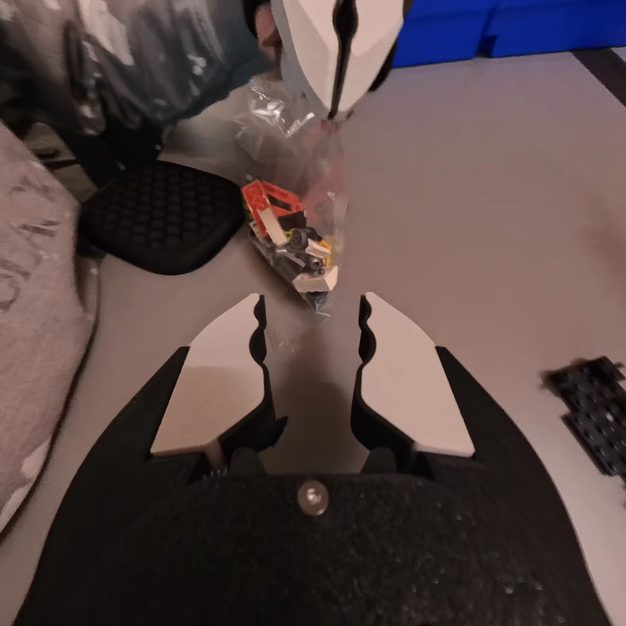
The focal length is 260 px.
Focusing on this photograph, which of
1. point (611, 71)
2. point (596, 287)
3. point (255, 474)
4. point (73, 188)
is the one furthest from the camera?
point (73, 188)

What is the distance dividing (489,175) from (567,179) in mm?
67

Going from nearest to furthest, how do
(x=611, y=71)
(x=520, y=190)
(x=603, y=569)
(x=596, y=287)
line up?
1. (x=603, y=569)
2. (x=596, y=287)
3. (x=520, y=190)
4. (x=611, y=71)

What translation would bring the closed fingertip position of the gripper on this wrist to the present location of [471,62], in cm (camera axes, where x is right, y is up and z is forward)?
(23.2, 35.8, 23.9)

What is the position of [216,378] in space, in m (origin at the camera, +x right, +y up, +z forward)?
(-0.029, -0.020, 0.079)

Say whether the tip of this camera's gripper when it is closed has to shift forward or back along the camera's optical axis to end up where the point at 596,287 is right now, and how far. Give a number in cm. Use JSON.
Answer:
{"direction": "forward", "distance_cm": 5.2}

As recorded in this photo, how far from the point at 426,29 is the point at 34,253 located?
522 mm

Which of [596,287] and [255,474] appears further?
[596,287]

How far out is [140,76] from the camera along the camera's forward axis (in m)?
0.244

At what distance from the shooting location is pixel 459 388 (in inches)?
3.01

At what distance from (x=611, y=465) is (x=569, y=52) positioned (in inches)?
21.24

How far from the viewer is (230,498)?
0.049 meters

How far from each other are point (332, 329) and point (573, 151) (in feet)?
1.038

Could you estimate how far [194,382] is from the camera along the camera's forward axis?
0.078 metres

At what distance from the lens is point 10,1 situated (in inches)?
7.93

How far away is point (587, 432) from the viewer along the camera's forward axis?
0.149m

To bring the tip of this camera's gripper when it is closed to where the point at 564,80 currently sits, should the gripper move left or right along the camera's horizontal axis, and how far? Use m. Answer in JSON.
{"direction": "right", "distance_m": 0.321}

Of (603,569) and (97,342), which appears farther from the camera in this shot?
(97,342)

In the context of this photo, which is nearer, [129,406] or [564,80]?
[129,406]

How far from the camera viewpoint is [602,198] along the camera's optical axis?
9.31 inches

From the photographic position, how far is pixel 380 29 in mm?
115

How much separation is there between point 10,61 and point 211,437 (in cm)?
37.5

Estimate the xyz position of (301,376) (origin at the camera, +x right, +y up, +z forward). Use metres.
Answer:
(-0.008, -0.045, 0.187)

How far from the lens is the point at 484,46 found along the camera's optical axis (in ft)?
1.282

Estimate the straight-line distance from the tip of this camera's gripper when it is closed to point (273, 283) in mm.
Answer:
93

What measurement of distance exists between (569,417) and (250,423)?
19.0 centimetres

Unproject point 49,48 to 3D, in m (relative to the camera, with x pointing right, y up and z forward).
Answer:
(-0.225, 0.226, 0.224)
